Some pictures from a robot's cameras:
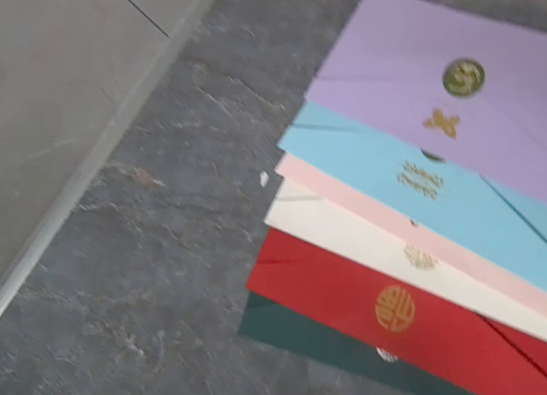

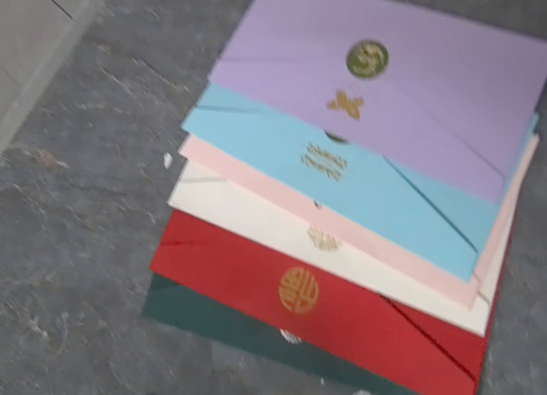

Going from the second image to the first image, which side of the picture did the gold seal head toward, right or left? Right.
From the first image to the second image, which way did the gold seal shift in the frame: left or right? Left.
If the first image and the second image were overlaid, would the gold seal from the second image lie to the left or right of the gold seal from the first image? Left.
